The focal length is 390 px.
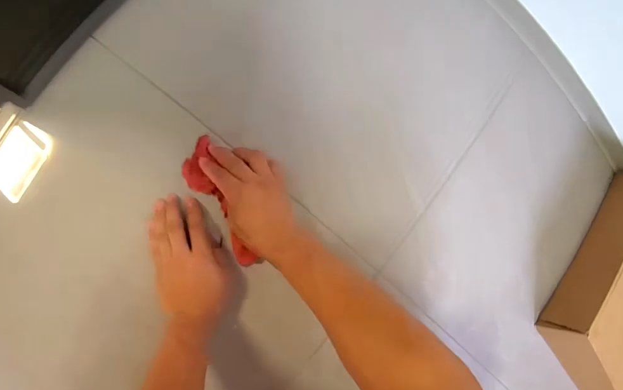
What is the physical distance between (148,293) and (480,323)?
514 mm

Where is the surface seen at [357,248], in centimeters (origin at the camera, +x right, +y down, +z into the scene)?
(6.6, 7.5, 55.1)

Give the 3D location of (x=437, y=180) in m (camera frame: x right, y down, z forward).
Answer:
(0.194, -0.026, 0.585)

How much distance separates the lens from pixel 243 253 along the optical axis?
0.502m

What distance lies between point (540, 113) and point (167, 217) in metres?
0.658

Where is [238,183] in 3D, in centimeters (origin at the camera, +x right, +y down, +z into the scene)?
(-8.6, -1.5, 45.9)

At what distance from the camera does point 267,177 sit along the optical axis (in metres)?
0.477

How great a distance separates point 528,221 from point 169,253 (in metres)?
0.585

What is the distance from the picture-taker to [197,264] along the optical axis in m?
0.462

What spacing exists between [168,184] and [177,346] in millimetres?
218

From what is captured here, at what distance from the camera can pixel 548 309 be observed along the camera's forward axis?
0.592m

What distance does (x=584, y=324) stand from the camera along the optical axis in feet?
1.652

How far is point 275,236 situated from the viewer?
1.467ft

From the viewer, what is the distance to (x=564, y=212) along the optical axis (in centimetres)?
63.5

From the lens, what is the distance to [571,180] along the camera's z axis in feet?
2.107

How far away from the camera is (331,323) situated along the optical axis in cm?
37.0
